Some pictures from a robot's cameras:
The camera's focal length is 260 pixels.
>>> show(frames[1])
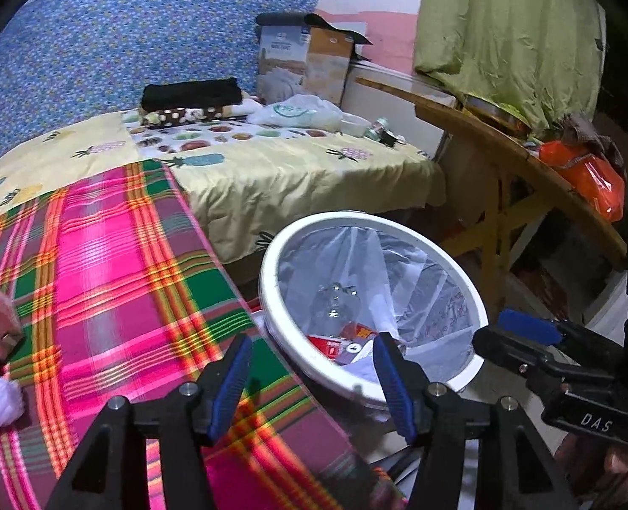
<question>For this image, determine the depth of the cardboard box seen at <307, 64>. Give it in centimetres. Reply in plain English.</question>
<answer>Around 93.7 centimetres.</answer>
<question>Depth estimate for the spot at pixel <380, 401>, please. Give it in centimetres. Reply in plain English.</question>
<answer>Estimated at 15.0 centimetres.</answer>
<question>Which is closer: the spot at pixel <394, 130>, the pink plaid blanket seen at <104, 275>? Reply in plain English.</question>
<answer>The pink plaid blanket seen at <104, 275> is nearer.</answer>
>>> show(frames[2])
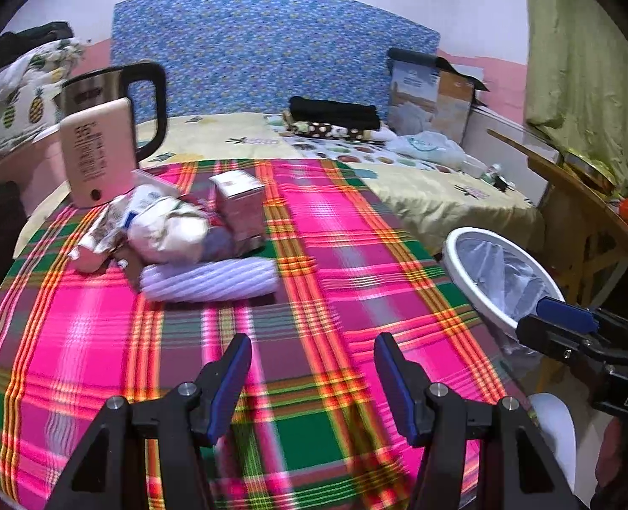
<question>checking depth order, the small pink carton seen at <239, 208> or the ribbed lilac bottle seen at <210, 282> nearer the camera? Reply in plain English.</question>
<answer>Closer: the ribbed lilac bottle</answer>
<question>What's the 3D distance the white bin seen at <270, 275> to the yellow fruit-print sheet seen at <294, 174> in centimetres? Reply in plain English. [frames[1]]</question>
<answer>Roughly 45.0 centimetres in a straight line.</answer>
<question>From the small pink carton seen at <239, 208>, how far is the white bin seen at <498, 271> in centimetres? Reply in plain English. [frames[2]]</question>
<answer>Best guess: 44.9 centimetres.</answer>
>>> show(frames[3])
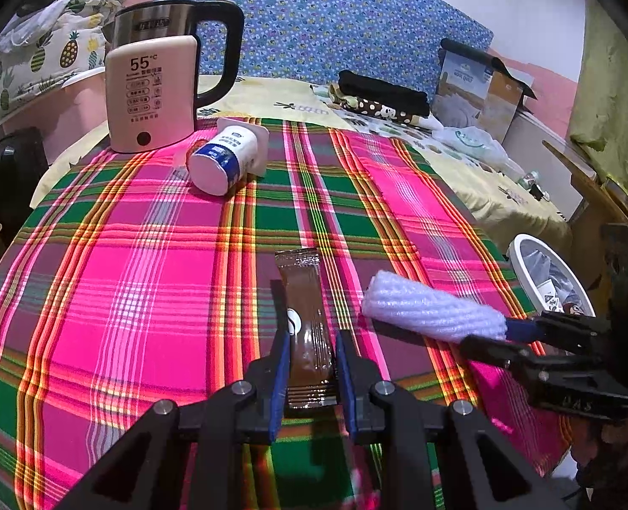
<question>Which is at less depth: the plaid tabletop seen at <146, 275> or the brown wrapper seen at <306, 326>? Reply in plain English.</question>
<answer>The brown wrapper, by the look of it.</answer>
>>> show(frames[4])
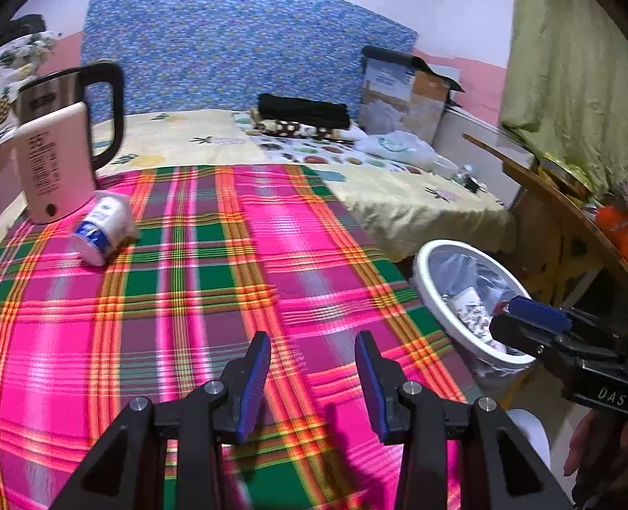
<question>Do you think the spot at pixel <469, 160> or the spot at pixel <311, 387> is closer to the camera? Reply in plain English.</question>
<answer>The nearer one is the spot at pixel <311, 387>.</answer>
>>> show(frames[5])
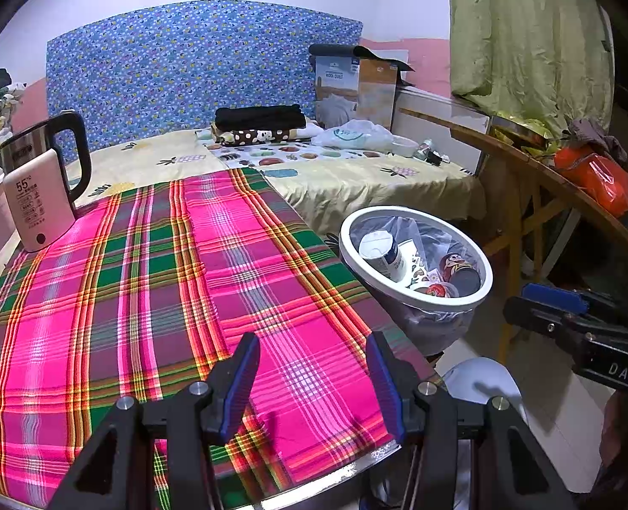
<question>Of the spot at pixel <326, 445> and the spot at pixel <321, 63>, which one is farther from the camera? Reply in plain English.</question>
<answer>The spot at pixel <321, 63> is further away.</answer>
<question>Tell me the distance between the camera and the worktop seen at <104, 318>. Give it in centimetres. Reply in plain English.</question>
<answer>Looks like 20.2 centimetres.</answer>
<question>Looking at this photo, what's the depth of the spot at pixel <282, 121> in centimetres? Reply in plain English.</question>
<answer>It's 111.4 centimetres away.</answer>
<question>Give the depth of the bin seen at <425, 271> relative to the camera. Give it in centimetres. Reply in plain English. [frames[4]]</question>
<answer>That's 31.0 centimetres.</answer>
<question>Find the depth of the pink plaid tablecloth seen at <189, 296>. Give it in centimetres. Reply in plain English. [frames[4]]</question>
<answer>Roughly 21.2 centimetres from the viewpoint.</answer>
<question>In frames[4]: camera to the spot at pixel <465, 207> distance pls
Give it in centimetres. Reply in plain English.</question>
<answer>83.9 centimetres.</answer>
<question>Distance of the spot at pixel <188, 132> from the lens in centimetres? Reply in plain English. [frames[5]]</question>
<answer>The spot at pixel <188, 132> sits about 119.2 centimetres away.</answer>
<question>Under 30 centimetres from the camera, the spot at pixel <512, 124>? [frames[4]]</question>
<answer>nope</answer>
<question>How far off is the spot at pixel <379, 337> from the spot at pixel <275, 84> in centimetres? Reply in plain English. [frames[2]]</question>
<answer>That's roughly 146.6 centimetres.</answer>
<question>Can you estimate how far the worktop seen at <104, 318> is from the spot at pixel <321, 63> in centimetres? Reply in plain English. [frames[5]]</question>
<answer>158.5 centimetres or so.</answer>
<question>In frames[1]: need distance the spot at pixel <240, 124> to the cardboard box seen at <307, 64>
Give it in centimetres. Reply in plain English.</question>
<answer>Close to 43.0 centimetres.</answer>
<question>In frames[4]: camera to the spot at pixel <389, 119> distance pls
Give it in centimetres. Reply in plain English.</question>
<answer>Looks like 121.4 centimetres.</answer>
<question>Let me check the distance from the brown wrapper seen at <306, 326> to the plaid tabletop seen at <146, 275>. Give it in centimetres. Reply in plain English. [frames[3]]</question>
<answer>Around 11.9 centimetres, point to point.</answer>
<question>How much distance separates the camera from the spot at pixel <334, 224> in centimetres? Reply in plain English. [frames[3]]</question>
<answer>I'd say 23.6 centimetres.</answer>
